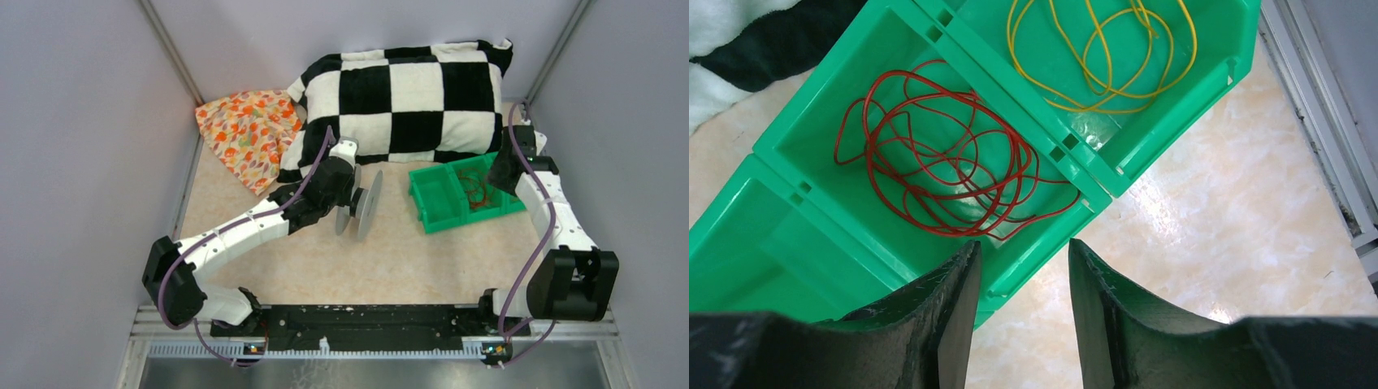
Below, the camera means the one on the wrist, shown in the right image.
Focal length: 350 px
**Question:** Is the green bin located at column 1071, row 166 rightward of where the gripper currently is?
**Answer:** Yes.

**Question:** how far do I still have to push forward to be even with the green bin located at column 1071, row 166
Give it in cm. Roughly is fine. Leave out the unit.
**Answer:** 6

